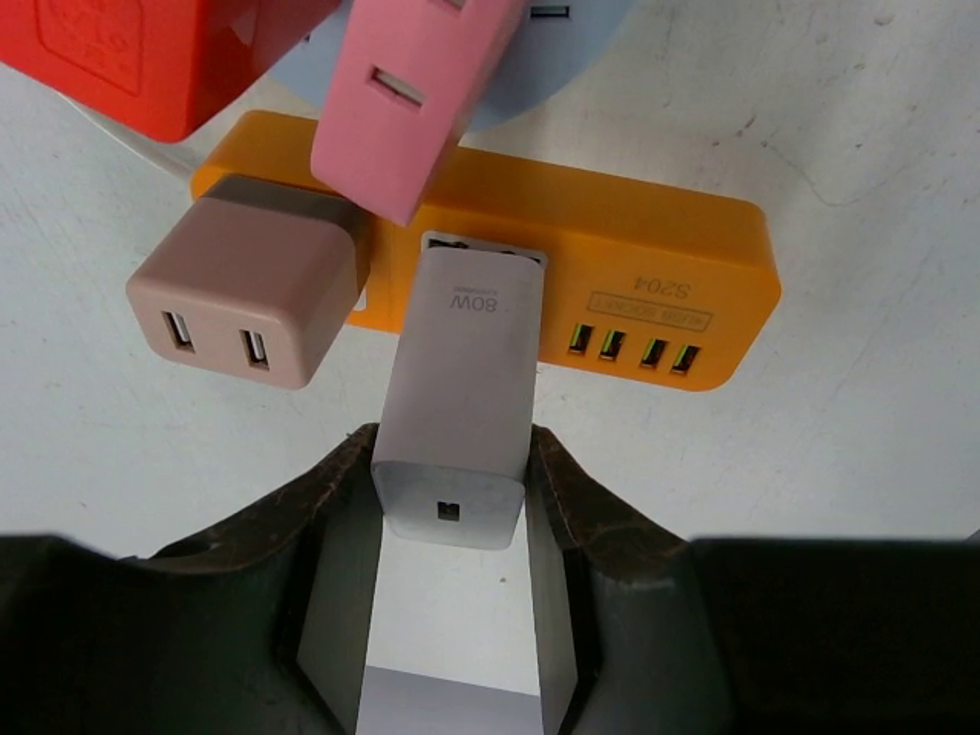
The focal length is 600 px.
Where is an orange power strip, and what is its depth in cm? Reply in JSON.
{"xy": [662, 279], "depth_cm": 15.5}
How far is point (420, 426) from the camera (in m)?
0.12
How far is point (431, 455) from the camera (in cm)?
11.6
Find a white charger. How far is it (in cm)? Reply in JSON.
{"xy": [454, 435], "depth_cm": 11.8}
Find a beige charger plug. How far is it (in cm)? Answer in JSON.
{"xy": [250, 290], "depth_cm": 12.4}
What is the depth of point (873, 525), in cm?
27.4
